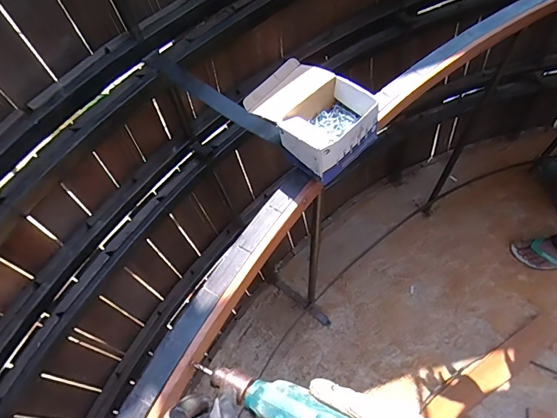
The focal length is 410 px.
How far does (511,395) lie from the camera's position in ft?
3.941

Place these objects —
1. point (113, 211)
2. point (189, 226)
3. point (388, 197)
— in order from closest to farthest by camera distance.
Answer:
point (113, 211) → point (189, 226) → point (388, 197)

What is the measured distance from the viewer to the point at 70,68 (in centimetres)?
70.6

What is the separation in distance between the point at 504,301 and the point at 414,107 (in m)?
0.703

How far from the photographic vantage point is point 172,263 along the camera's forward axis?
107.2cm

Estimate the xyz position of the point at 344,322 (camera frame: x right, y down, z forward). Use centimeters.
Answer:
(21.6, 36.9, 132.4)

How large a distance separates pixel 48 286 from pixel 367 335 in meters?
0.932

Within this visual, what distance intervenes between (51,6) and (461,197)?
138.3 centimetres

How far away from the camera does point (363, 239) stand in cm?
147.7

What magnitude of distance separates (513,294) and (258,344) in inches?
34.00

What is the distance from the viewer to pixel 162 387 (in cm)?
46.5

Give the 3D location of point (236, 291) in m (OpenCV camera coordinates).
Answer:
(-0.054, 0.107, 0.528)

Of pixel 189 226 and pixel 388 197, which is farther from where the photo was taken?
pixel 388 197

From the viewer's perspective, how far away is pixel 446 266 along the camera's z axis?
142.2 centimetres

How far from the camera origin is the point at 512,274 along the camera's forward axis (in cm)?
138.5

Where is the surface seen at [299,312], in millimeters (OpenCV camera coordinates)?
(71, 342, 1348)

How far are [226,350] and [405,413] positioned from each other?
56.5 centimetres

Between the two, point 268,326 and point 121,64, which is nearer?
point 121,64

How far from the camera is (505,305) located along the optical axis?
4.374ft

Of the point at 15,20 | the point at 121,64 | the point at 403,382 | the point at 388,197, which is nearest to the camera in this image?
the point at 15,20

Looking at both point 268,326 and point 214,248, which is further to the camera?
point 268,326

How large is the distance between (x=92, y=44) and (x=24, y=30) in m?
0.113

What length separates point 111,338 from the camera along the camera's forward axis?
0.967m
